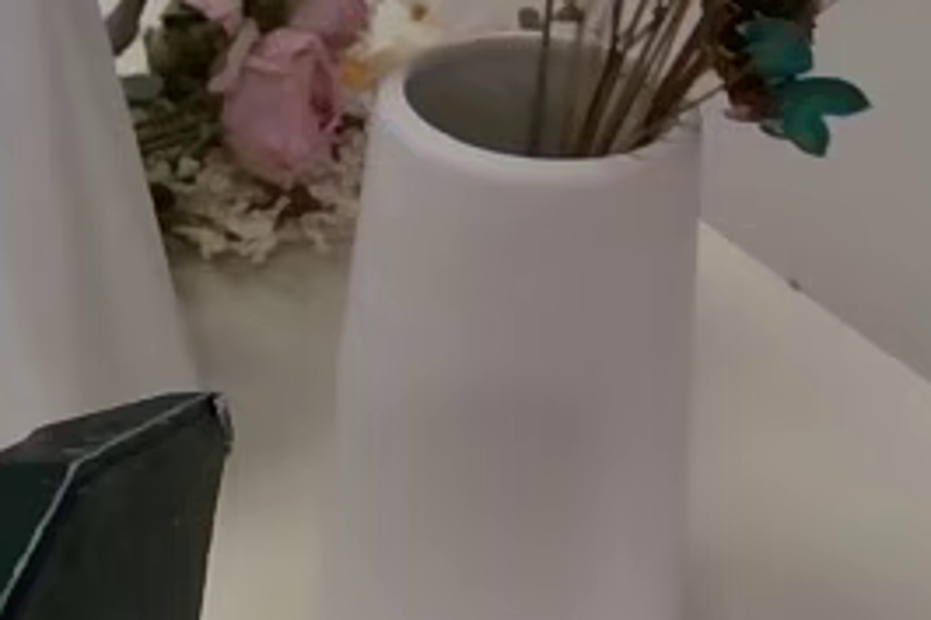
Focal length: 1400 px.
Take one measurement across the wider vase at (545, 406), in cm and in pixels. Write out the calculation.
Actual size ≈ 6.4 cm
Edge pixels: (338, 396), (688, 414)
Size in the image = √((688 − 338)² + (414 − 396)²) = 350 px
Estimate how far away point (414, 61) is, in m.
0.237
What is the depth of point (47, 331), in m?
0.302
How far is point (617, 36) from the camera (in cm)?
23.8
